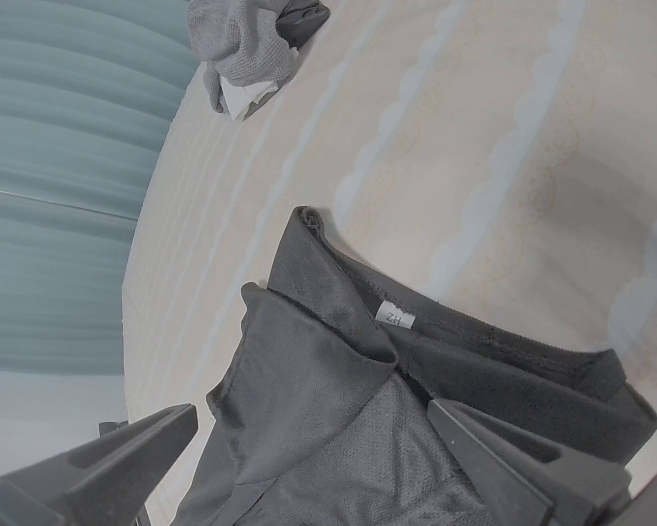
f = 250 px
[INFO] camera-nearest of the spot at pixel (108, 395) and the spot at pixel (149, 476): The spot at pixel (149, 476)
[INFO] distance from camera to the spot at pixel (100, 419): 137.5 centimetres
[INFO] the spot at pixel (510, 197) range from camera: 9.8 centimetres
